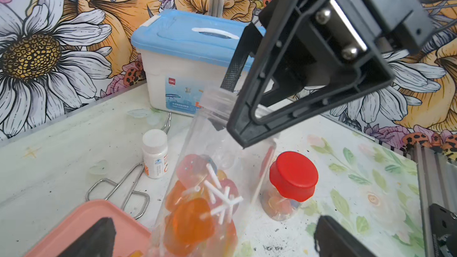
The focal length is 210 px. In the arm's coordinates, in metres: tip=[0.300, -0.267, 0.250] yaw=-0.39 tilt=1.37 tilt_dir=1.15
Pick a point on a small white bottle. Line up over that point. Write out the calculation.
Small white bottle: pixel (155, 152)
Where the gripper would land: (210, 255)
Gap right in the image ≈ -0.082 m
Gap up in the image ≈ 0.199 m
Image right, in the arm's axes = (cos(yaw), sin(yaw)) = (cos(-0.39), sin(-0.39)) = (0.925, -0.380)
Image up, in the arm's axes = (-sin(yaw), cos(yaw)) = (0.380, 0.925)
Move = gap right × image right + gap up × image up = -0.082 × (0.925, -0.380) + 0.199 × (0.380, 0.925) = (0.000, 0.215) m
Goal = tip + move = (0.300, -0.267) + (0.000, 0.215) = (0.300, -0.052) m
Length of the move = √(0.000² + 0.215²) = 0.215 m
Lined up to begin with (within 0.02 m)? 0.215 ≥ 0.02, so no
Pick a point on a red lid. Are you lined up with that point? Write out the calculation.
Red lid: pixel (294, 176)
Where the gripper would land: (210, 255)
Gap right in the image ≈ 0.139 m
Gap up in the image ≈ 0.147 m
Image right, in the arm's axes = (cos(yaw), sin(yaw)) = (cos(-0.39), sin(-0.39)) = (0.925, -0.380)
Image up, in the arm's axes = (-sin(yaw), cos(yaw)) = (0.380, 0.925)
Move = gap right × image right + gap up × image up = 0.139 × (0.925, -0.380) + 0.147 × (0.380, 0.925) = (0.184, 0.083) m
Goal = tip + move = (0.300, -0.267) + (0.184, 0.083) = (0.484, -0.184) m
Length of the move = √(0.184² + 0.083²) = 0.202 m
Lined up (within 0.02 m)? 0.202 ≥ 0.02, so no
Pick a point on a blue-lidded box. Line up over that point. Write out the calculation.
Blue-lidded box: pixel (184, 37)
Where the gripper would land: (210, 255)
Gap right in the image ≈ -0.064 m
Gap up in the image ≈ 0.415 m
Image right, in the arm's axes = (cos(yaw), sin(yaw)) = (cos(-0.39), sin(-0.39)) = (0.925, -0.380)
Image up, in the arm's axes = (-sin(yaw), cos(yaw)) = (0.380, 0.925)
Move = gap right × image right + gap up × image up = -0.064 × (0.925, -0.380) + 0.415 × (0.380, 0.925) = (0.099, 0.408) m
Goal = tip + move = (0.300, -0.267) + (0.099, 0.408) = (0.399, 0.141) m
Length of the move = √(0.099² + 0.408²) = 0.420 m
Lined up to begin with (within 0.02 m)? 0.420 ≥ 0.02, so no
